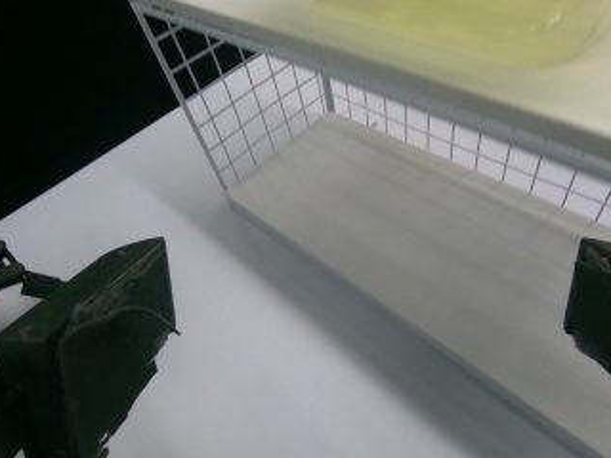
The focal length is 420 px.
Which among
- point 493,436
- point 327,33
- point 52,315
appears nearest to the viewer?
point 52,315

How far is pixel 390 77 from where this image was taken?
149mm

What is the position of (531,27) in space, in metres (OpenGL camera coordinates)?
(0.082, 0.073, -0.145)

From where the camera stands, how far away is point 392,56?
0.151 m

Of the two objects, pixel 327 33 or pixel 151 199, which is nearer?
pixel 327 33

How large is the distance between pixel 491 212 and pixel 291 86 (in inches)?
12.10

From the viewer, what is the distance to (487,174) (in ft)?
1.176

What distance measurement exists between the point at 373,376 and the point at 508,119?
206 mm

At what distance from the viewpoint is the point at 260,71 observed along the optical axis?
1.848 ft

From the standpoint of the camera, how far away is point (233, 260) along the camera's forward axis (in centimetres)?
37.1

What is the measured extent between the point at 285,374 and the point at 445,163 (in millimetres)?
229

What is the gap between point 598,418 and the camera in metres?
0.220

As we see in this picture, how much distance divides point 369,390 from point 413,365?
0.034 meters

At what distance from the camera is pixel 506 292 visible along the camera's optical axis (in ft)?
0.912

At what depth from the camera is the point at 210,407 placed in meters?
0.294

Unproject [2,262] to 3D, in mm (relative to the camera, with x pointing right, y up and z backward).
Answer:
(-228, -25, -327)

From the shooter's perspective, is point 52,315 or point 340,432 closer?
point 52,315

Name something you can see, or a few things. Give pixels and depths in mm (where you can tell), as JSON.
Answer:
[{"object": "wire basket", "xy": [243, 115]}, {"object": "yellow-green container", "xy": [489, 29], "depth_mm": 149}]
